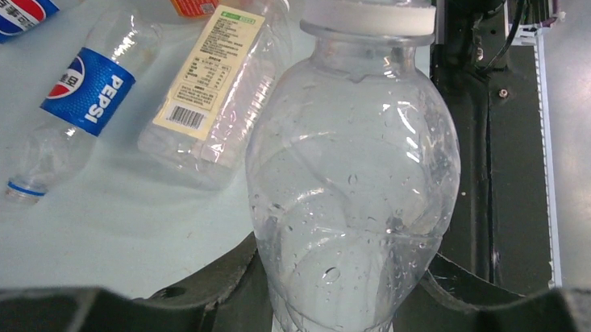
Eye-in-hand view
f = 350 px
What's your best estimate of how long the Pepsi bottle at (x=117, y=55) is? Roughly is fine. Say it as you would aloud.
Twenty-four centimetres.

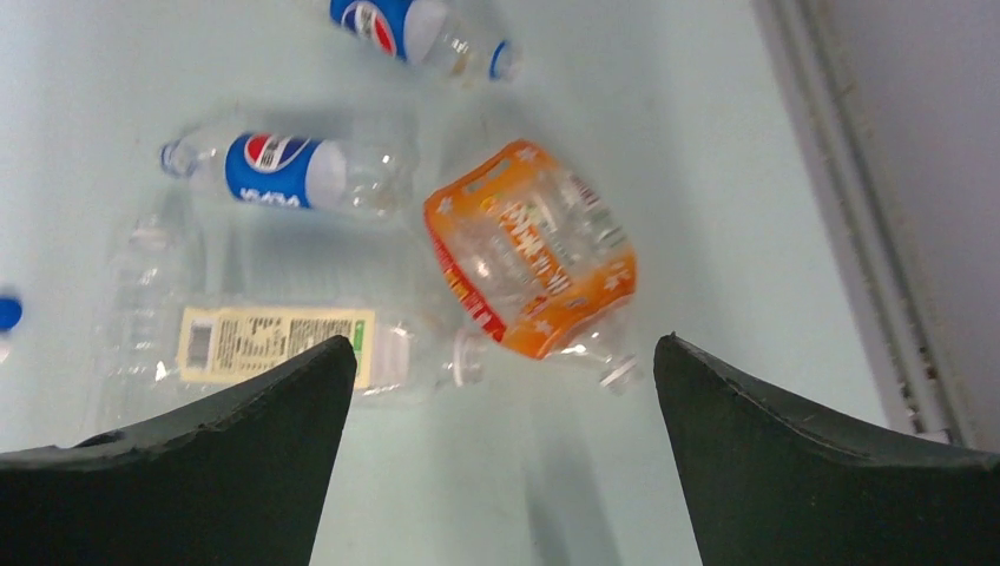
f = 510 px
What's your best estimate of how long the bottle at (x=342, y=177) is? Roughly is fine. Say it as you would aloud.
Twenty-two centimetres.

